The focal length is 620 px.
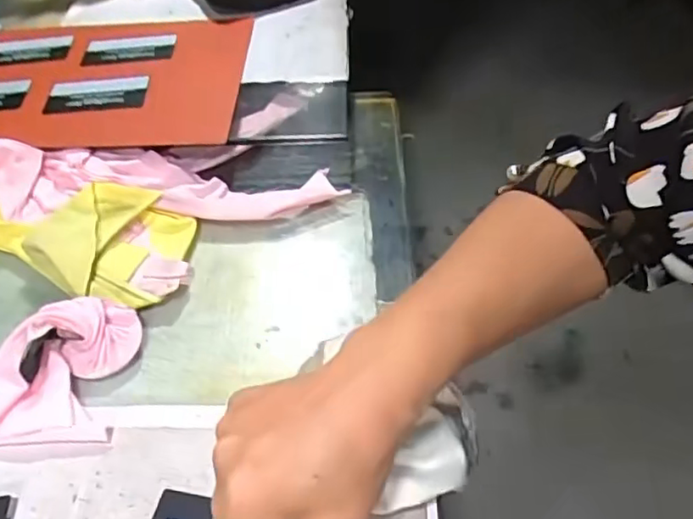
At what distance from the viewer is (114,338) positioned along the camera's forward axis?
37.7 centimetres

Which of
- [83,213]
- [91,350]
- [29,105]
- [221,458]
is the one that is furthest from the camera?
[29,105]

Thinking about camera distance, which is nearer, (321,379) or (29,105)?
(321,379)

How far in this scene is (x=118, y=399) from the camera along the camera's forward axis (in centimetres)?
36.0

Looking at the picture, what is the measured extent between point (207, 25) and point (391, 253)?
1.176 feet

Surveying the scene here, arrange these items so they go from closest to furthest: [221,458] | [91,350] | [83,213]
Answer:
[221,458], [91,350], [83,213]

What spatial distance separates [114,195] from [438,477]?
0.307 meters

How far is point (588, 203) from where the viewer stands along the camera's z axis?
1.018ft

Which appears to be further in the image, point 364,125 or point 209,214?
point 364,125

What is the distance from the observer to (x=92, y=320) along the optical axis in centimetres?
37.2

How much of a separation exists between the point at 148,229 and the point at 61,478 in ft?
0.627

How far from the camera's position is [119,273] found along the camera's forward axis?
0.417 meters

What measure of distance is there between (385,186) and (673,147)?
24.2 cm

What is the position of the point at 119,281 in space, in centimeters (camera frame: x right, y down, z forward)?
(-15.4, 1.5, 41.3)

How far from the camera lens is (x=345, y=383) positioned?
26.5 centimetres

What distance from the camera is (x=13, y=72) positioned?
23.07 inches

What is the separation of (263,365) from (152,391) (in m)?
0.067

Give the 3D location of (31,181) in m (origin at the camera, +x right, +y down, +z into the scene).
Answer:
(-0.249, -0.062, 0.482)

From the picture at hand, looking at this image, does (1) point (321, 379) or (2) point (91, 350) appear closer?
(1) point (321, 379)

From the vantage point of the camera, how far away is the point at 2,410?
0.342 m

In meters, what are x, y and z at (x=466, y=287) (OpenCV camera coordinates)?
(0.057, 0.013, 0.296)

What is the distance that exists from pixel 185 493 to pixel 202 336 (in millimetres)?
105

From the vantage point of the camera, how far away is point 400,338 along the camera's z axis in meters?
0.286
